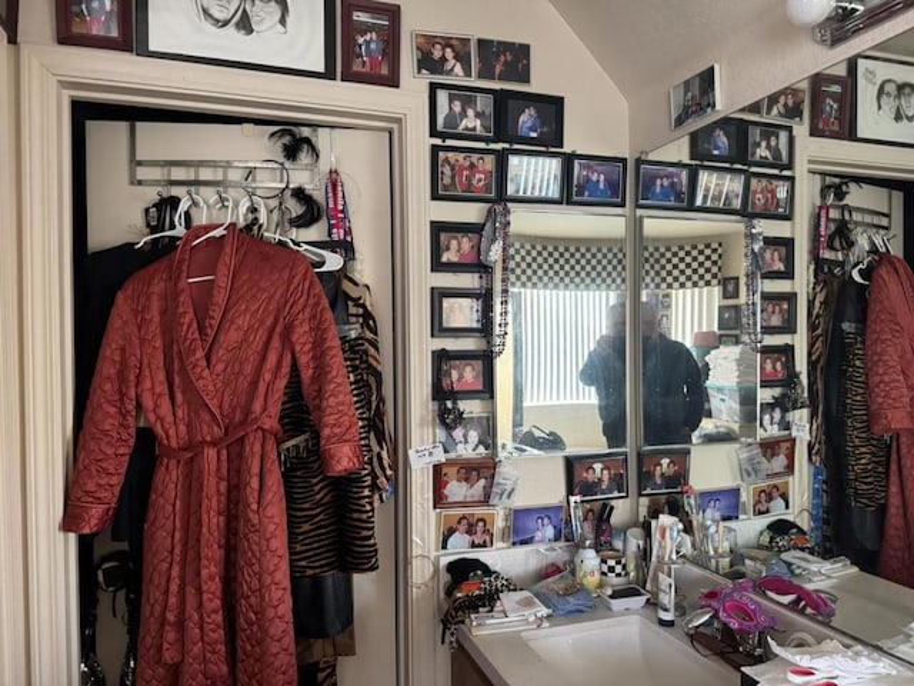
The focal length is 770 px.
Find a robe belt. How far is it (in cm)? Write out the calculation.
Position in the image: (207, 556)
Endpoints: (204, 673), (219, 439)
Size in the image = √((219 − 204)² + (673 − 439)²) = 234 px
True size ≈ 56.7 cm
Distance = focal length × true size / size in the image = 770 × 56.7 / 234 = 186.6 cm
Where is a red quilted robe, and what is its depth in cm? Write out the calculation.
Position in the image: (213, 449)
Endpoints: (200, 680), (230, 226)
Size in the image = √((230 − 200)² + (680 − 226)²) = 455 px
True size ≈ 112.0 cm
Distance = focal length × true size / size in the image = 770 × 112.0 / 455 = 189.5 cm
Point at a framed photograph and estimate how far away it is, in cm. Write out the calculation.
Position in the image: (530, 119)
Endpoints: (499, 112), (563, 126)
Size in the image = √((563 − 499)² + (126 − 112)²) = 66 px
True size ≈ 18.7 cm
Distance = focal length × true size / size in the image = 770 × 18.7 / 66 = 218.2 cm
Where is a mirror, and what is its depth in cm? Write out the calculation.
Position in the image: (559, 326)
Endpoints: (541, 449), (573, 212)
Size in the image = √((573 − 541)² + (449 − 212)²) = 239 px
True size ≈ 68.7 cm
Distance = focal length × true size / size in the image = 770 × 68.7 / 239 = 221.3 cm
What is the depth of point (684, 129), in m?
2.07
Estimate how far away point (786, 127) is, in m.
1.79
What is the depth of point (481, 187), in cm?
214.5
